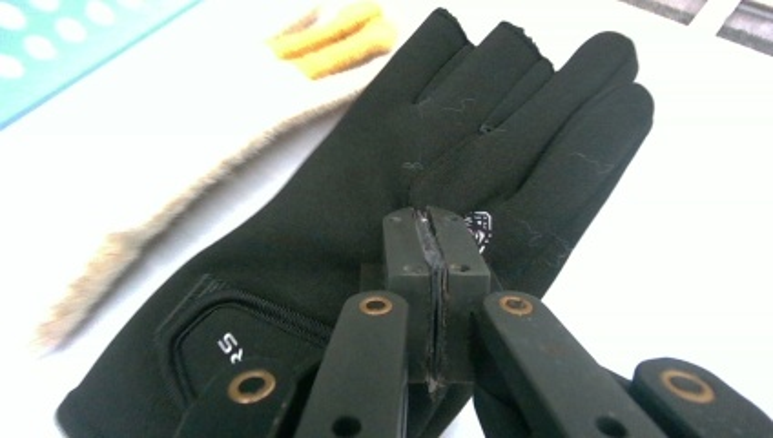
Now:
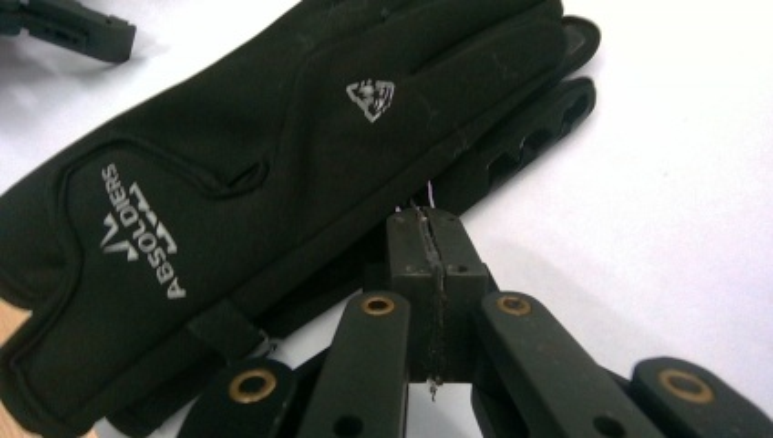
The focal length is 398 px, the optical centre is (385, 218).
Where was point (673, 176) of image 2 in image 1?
out of view
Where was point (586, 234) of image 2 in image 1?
out of view
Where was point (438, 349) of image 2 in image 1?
moved
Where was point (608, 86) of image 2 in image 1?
out of view
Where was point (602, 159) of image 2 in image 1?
out of view
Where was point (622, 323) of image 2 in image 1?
out of view
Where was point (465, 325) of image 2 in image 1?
on the gripper
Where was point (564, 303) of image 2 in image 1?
out of view
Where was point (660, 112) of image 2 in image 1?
out of view
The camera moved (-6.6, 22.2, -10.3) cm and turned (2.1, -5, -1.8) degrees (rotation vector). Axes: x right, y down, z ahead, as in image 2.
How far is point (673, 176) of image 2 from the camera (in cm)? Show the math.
Same point in image 1: out of view, so can't triangulate
Estimated depth ≈ 13.9 cm
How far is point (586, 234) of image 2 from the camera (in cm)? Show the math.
Same point in image 1: out of view, so can't triangulate
Estimated depth ≈ 13.4 cm
